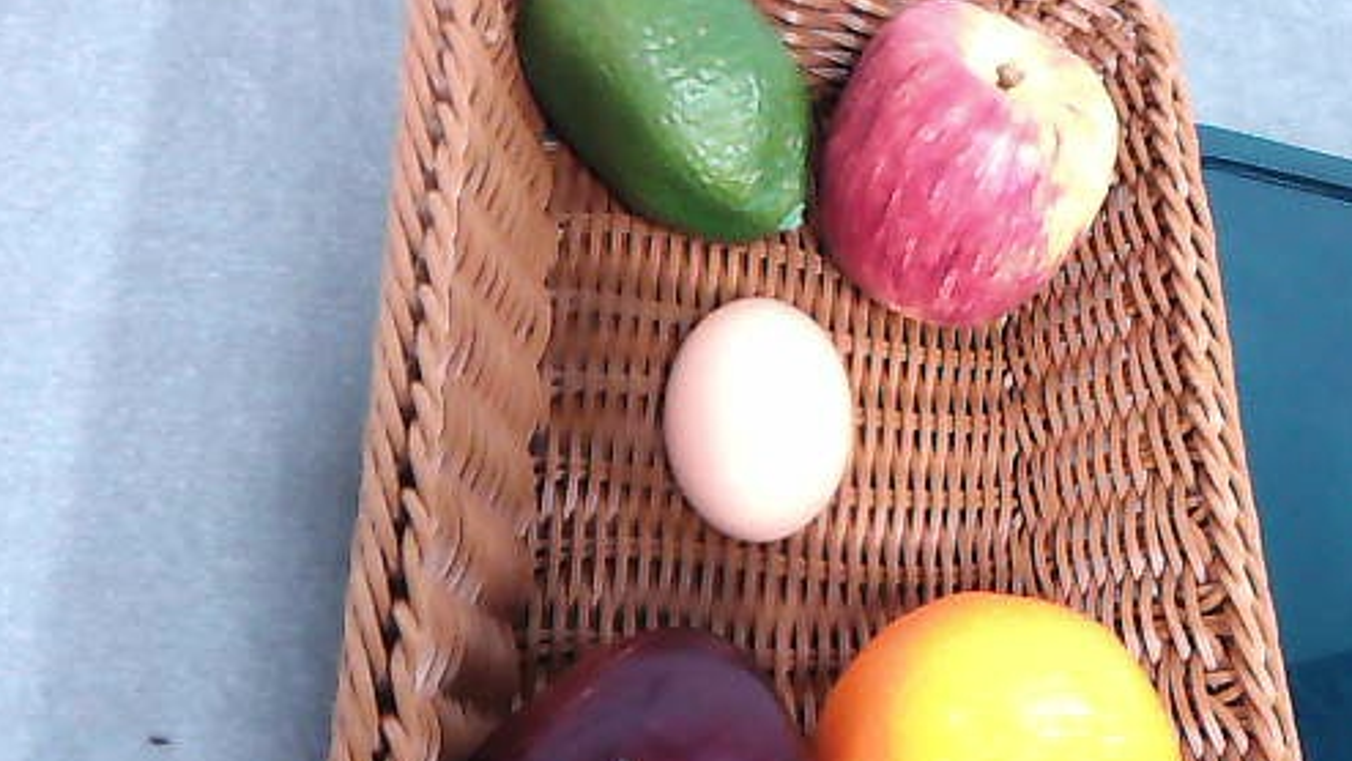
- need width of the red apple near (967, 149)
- Approx. 67 millimeters
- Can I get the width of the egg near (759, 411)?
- Approx. 43 millimeters
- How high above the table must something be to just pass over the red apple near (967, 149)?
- Approx. 83 millimeters
